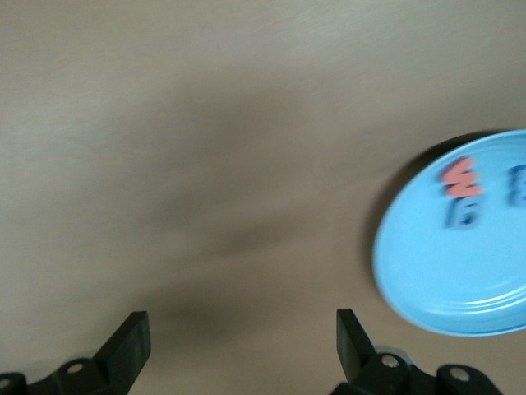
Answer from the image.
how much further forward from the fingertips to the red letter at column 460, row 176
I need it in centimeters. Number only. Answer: 9.8
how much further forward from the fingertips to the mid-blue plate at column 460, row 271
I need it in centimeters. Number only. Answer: 13.0
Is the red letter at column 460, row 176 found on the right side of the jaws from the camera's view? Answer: yes
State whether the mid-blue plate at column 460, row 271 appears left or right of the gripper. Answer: right
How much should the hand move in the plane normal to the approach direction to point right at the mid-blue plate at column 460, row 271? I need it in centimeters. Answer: right 19.7, then down 2.5
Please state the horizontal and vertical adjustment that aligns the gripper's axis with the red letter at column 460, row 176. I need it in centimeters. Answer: right 17.0, then up 6.7
